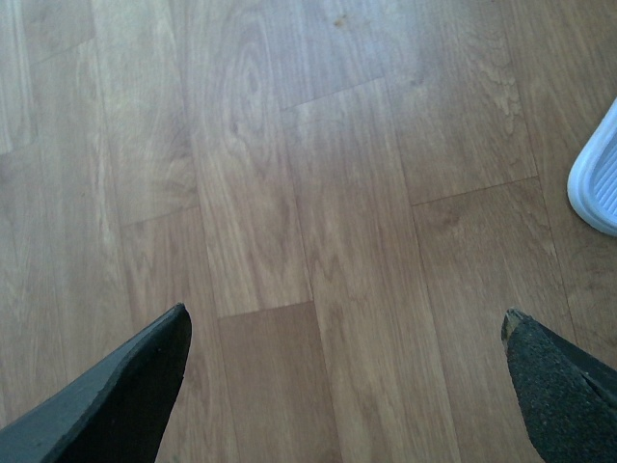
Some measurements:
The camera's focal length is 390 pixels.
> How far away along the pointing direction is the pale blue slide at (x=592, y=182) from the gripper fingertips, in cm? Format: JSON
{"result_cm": 19.8}
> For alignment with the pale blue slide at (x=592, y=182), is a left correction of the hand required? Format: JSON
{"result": false}
